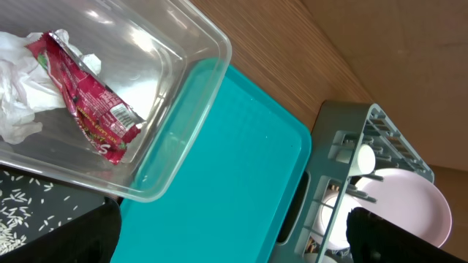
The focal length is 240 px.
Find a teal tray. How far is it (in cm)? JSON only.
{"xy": [212, 222], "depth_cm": 38.6}
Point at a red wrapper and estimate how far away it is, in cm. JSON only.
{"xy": [104, 115], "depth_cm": 26.1}
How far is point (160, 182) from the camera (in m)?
0.231
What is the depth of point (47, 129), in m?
0.249
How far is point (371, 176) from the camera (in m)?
0.548
